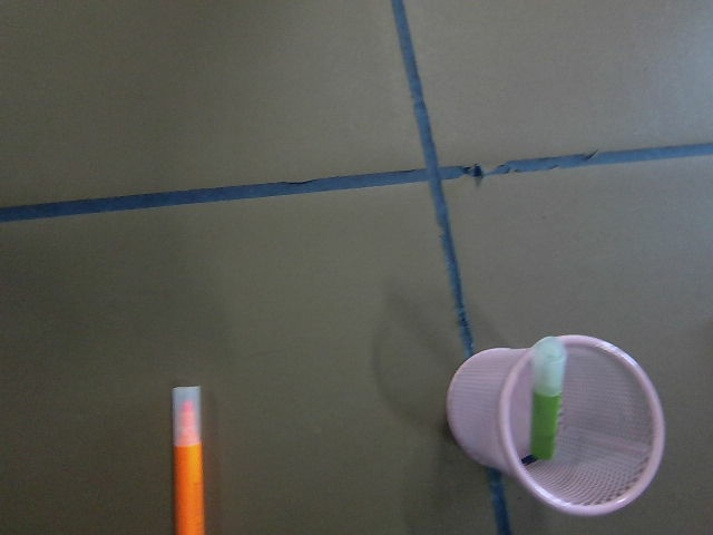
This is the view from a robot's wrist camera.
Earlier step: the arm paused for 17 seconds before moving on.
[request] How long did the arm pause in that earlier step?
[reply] 17 seconds
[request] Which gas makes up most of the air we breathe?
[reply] Nitrogen
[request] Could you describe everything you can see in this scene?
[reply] A pale pink mesh cup sits on a dull brownish-grey surface, with a green, clear-capped marker or pen inside it. An orange one with a clear cap lies on the surface to the left, running off the bottom edge of the photo. Strips of blue tape cross each other on the surface.
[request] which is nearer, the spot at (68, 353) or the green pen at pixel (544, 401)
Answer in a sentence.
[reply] When the spot at (68, 353) and the green pen at pixel (544, 401) are compared by distance to the camera, the closer is the green pen at pixel (544, 401).
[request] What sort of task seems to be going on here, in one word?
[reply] Sorting
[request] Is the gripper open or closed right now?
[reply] Can't tell; no gripper visible
